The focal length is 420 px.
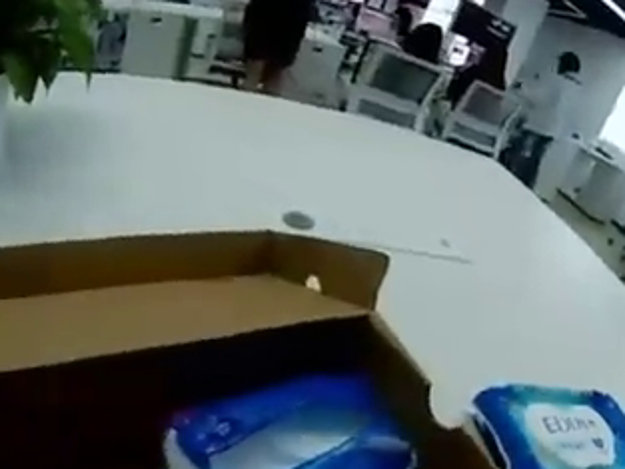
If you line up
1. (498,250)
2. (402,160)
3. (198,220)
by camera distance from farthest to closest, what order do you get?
(402,160)
(498,250)
(198,220)

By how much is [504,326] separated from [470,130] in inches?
110.66

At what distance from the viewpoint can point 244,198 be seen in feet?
1.73

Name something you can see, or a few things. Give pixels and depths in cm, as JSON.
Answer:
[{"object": "soft blue pack", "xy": [292, 448], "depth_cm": 19.5}]

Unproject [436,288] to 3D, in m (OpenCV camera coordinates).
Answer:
(0.143, 0.061, 0.472)

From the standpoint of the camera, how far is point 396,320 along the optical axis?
15.84 inches

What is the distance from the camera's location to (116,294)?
0.953 ft

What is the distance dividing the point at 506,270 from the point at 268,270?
370 millimetres

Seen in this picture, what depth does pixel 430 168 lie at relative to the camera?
0.86 meters

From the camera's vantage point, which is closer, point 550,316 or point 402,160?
point 550,316

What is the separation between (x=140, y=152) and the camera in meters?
0.57

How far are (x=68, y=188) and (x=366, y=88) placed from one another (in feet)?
7.52

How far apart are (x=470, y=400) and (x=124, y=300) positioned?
0.969 ft

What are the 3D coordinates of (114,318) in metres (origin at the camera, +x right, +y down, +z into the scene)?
(-0.121, 0.046, 0.233)

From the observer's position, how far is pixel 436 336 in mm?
398

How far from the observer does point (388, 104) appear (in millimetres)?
2574

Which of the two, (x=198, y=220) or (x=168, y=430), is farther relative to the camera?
(x=198, y=220)

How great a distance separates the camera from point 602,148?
4.60m
